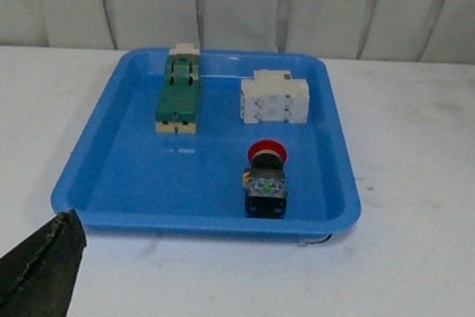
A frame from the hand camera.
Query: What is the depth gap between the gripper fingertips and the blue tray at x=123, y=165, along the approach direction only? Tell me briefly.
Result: 35.4 centimeters forward.
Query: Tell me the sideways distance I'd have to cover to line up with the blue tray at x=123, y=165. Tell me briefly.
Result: Maybe 12.6 centimeters to the left.
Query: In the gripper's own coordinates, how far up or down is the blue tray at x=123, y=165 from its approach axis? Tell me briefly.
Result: It's 24.8 centimeters down.
